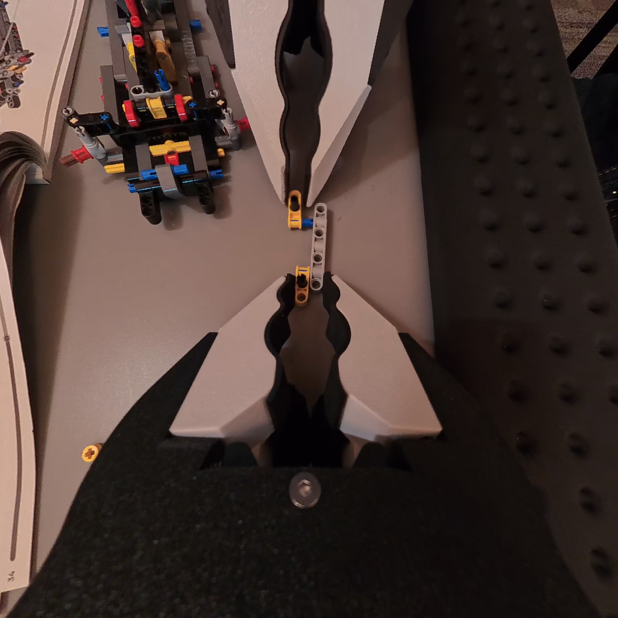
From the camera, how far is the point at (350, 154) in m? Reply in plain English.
Seen from the camera, the point at (350, 154) lies at a depth of 0.175 m.
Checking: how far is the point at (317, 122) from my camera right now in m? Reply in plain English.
The point at (317, 122) has a depth from the camera of 0.133 m.
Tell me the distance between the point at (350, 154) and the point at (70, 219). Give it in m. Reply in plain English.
The distance from the point at (350, 154) to the point at (70, 219) is 0.183 m.
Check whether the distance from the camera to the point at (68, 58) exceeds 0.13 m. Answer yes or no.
Yes.
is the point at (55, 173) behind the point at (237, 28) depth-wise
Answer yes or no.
Yes.
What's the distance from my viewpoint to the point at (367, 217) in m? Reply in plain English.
The point at (367, 217) sits 0.163 m from the camera.
